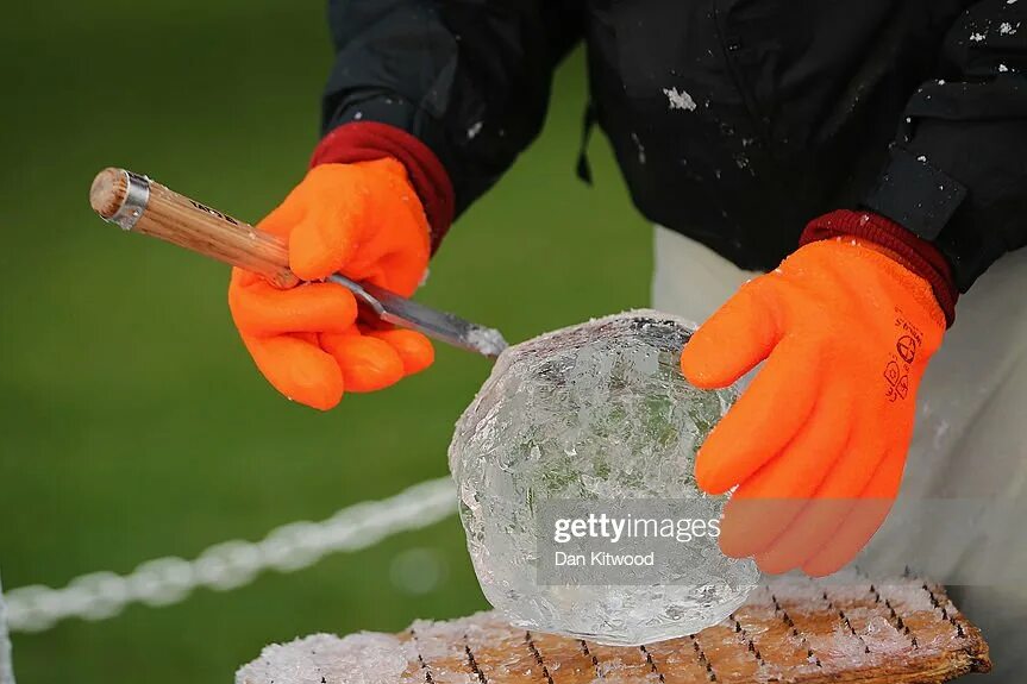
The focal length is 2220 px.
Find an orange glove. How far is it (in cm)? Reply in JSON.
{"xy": [815, 401], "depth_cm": 119.8}
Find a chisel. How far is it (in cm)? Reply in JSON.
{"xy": [261, 255], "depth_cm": 130.5}
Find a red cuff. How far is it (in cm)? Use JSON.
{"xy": [894, 244], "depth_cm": 125.9}
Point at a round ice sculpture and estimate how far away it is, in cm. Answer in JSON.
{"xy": [584, 457], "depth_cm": 125.1}
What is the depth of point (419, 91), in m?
1.495
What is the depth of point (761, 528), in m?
1.201
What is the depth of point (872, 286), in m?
1.228
